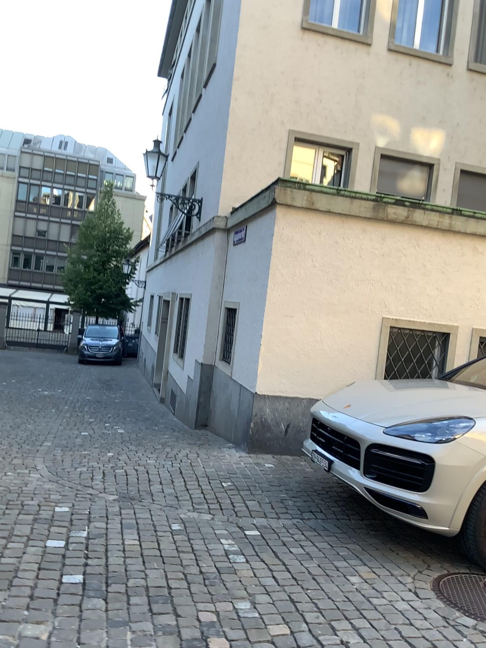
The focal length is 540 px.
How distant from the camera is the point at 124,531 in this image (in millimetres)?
3693

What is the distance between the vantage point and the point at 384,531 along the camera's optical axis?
4160 millimetres

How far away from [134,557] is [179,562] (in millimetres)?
282

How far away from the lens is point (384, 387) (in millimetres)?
4637

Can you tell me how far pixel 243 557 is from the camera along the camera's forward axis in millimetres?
3463

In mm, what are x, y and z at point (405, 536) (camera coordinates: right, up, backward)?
(1228, -1656, -4059)

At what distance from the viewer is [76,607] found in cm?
264

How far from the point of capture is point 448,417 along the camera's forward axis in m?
3.82

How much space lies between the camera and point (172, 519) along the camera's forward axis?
4027 millimetres

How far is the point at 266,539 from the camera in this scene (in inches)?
150

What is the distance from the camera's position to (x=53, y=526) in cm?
366

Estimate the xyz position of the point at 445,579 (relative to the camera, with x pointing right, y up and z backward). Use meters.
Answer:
(1.28, -1.65, -3.38)

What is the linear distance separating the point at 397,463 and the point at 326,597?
1047mm

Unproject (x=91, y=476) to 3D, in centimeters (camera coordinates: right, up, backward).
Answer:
(-138, -145, -493)
